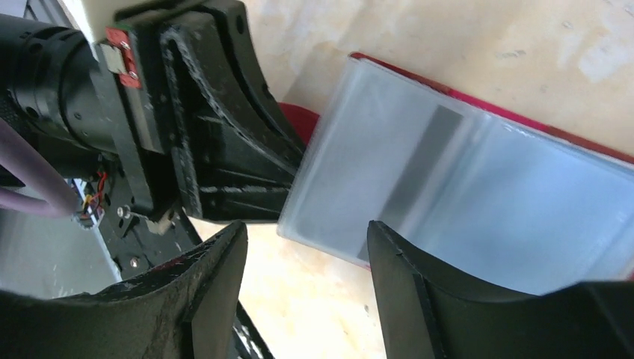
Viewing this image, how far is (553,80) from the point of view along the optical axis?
13.4 centimetres

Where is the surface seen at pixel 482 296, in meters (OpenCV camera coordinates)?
(0.032, 0.022, 0.063)

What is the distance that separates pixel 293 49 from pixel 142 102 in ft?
0.385

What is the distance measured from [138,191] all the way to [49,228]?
1.365 ft

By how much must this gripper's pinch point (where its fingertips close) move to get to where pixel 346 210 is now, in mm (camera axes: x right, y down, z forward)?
(19, -6, 13)

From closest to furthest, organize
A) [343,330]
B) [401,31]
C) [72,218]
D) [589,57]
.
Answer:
1. [589,57]
2. [401,31]
3. [343,330]
4. [72,218]

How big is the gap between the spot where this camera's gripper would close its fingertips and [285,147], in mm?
39

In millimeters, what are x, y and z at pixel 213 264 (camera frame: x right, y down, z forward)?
(-31, 25, 97)

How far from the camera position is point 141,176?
0.463ft

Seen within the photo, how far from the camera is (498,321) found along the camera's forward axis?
4.8 centimetres

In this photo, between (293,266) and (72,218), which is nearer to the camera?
(293,266)

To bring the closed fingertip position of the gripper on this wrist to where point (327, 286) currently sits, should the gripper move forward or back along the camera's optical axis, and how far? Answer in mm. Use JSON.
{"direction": "forward", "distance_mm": 52}

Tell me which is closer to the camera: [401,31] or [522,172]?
[522,172]

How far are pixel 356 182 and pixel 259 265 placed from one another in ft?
0.374

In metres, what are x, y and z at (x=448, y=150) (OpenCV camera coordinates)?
(0.060, -0.014, 0.148)

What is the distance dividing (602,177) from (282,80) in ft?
0.572

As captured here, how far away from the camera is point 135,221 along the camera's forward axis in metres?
0.314

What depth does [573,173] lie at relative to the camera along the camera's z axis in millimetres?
124

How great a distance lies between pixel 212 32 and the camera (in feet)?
0.407

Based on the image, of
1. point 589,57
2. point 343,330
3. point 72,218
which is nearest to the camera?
point 589,57

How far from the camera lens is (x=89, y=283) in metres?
0.379

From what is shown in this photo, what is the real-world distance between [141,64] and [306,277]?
152 millimetres

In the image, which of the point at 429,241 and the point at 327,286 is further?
the point at 327,286

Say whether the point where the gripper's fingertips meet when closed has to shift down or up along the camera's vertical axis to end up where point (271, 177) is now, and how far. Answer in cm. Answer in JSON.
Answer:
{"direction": "up", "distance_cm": 2.3}

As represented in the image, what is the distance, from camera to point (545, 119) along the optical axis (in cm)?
13.6

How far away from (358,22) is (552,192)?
13.1cm

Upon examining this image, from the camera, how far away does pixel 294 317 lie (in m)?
0.217
